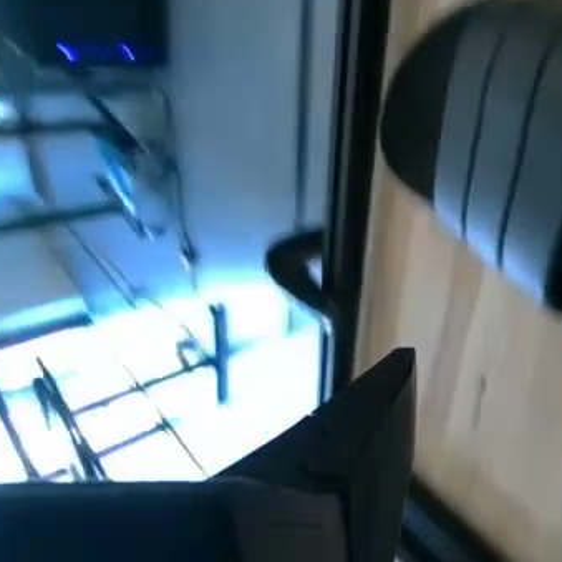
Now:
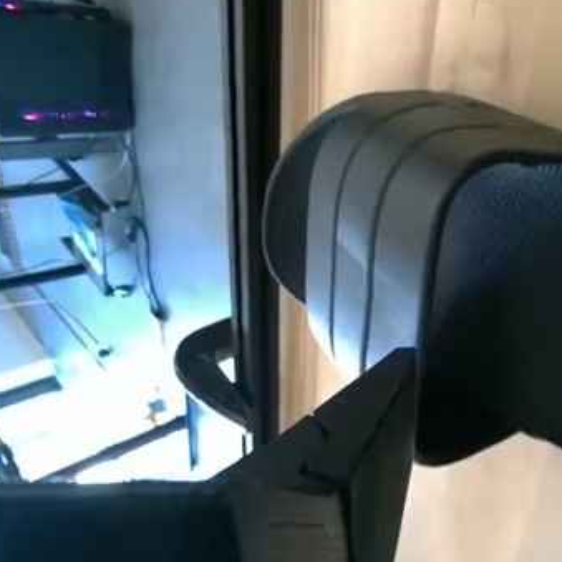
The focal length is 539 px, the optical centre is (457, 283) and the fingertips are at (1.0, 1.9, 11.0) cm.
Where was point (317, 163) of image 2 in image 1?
[458, 53]
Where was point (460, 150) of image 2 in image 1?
out of view
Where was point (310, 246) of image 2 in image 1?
[444, 137]
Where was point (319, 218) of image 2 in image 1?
[459, 108]
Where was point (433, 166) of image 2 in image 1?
out of view
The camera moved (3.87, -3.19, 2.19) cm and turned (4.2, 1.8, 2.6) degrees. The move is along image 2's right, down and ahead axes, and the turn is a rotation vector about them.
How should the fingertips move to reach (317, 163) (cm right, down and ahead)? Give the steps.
In image 1: (458, 53)
Lens distortion: small
Without the rotation = (458, 53) rotated by (-4.2, -1.8, -2.6) degrees = (432, 99)
Shift in x = 432 - 317 = 115 px
Pixels from centre = 432 - 457 = -25 px
Depth = (focal length * move right - pixels from centre * move ahead) / shift = (539 * 3.87 - (-25) * 2.19) / 115 = (2085.93 - (-54.75)) / 115 = 2140.68 / 115 = 18.6 cm
Right of the camera = (x - centre x) * depth / focal length = (317 - 457) * 18.6 / 539 = -4.8 cm
Down from the camera = (y - centre y) * depth / focal length = (163 - 283) * 18.6 / 539 = -4.1 cm
Offset = (right, down, depth) - fingertips = (-4.8, -4.1, 18.6) - (1.0, 1.9, 11.0) = (-5.8, -6.0, 7.6) cm
Is that point where the fingertips would close? no
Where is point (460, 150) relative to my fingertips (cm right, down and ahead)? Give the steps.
In image 1: out of view, so can't triangulate
Depth: about 13.7 cm
Right of the camera = (x - centre x) * depth / focal length = (460 - 457) * 13.7 / 539 = 0.1 cm
Down from the camera = (y - centre y) * depth / focal length = (150 - 283) * 13.7 / 539 = -3.4 cm
Offset = (right, down, depth) - fingertips = (0.1, -3.4, 13.7) - (1.0, 1.9, 11.0) = (-0.9, -5.3, 2.7) cm
Is that point where the fingertips would close? no
